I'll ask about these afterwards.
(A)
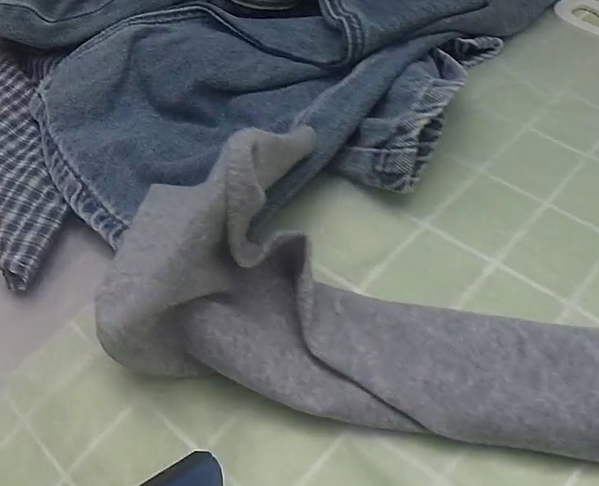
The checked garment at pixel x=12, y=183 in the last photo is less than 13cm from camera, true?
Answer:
no
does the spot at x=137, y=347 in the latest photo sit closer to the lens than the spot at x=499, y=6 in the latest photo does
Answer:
yes
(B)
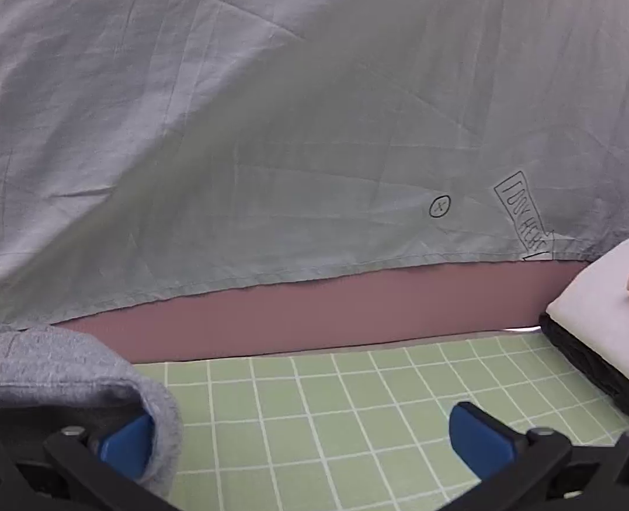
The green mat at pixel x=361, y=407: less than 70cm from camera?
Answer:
yes
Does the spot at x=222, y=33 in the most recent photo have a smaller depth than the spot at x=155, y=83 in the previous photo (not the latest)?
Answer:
yes
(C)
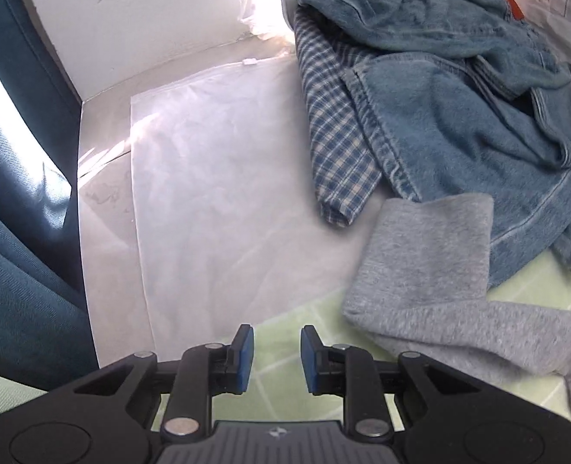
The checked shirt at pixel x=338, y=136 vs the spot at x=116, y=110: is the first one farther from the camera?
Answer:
no
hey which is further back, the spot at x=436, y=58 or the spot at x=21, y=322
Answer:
the spot at x=436, y=58
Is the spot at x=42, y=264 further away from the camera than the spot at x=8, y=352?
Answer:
yes
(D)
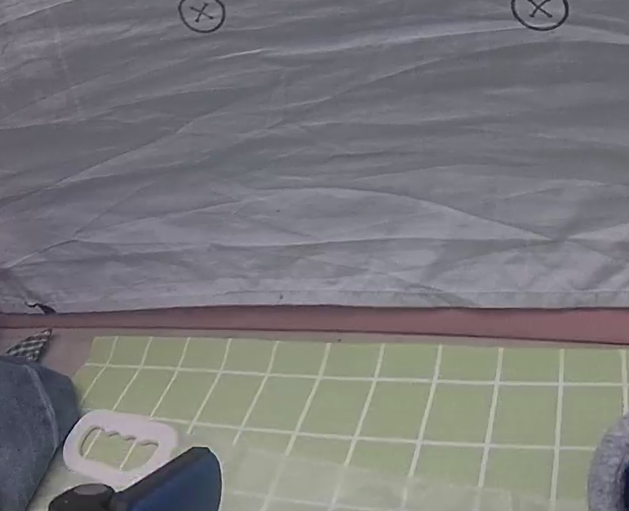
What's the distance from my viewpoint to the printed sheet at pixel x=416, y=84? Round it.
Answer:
33cm
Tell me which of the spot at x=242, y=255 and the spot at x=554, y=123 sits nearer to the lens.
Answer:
the spot at x=554, y=123
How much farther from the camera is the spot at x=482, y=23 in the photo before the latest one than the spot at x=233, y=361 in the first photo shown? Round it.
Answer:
6cm
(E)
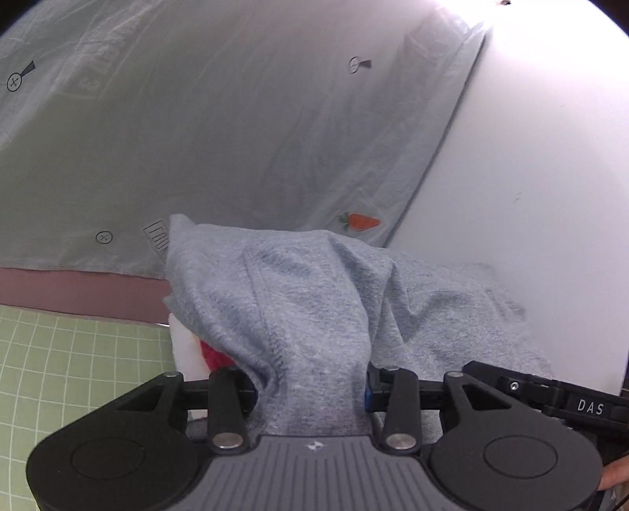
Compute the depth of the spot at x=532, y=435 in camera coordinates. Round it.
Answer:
5cm
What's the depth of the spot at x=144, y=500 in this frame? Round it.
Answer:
4cm
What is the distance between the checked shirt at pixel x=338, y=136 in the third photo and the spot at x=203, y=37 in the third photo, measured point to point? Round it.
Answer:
27cm
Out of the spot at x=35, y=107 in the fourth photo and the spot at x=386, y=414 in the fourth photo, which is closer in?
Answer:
the spot at x=386, y=414 in the fourth photo
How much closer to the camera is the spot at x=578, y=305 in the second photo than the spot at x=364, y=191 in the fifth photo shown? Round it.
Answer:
7cm
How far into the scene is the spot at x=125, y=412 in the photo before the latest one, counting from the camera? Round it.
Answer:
42cm
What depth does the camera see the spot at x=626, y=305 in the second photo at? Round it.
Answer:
35cm
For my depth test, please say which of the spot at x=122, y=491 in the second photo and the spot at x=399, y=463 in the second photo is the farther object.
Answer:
the spot at x=399, y=463 in the second photo
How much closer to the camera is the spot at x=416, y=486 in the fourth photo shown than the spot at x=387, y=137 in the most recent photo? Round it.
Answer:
11cm
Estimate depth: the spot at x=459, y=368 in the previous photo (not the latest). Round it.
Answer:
37cm
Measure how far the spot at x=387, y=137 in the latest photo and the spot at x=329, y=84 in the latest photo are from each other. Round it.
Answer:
13cm
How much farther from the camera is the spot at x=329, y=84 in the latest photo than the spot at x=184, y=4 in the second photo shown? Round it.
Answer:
10cm
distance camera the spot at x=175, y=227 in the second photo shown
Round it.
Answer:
36cm
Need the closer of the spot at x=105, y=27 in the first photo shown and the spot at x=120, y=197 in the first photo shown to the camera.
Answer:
the spot at x=120, y=197 in the first photo shown
